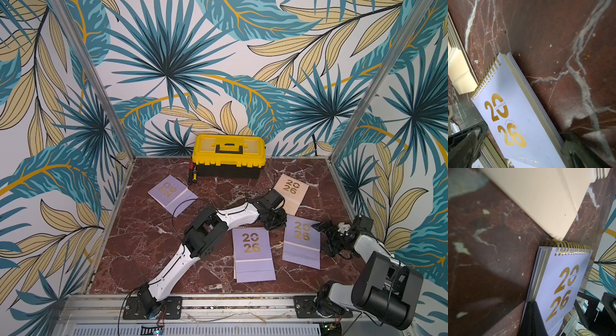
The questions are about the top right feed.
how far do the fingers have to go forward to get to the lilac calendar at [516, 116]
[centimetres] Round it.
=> 2
